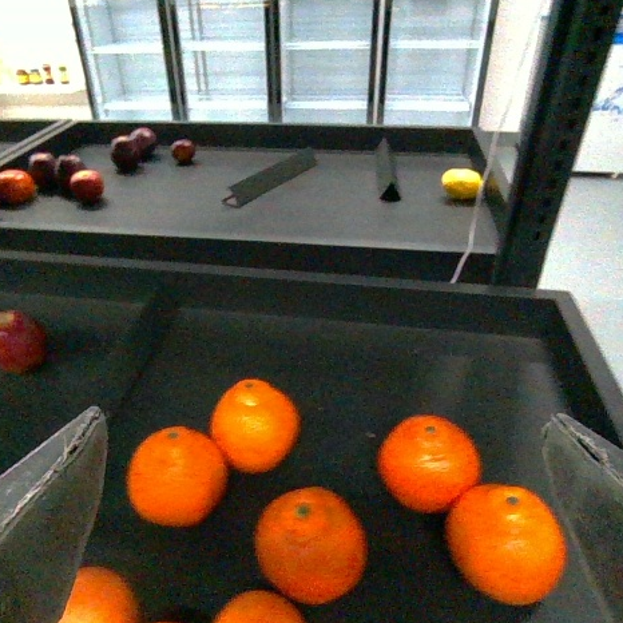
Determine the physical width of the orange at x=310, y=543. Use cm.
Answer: 9.0 cm
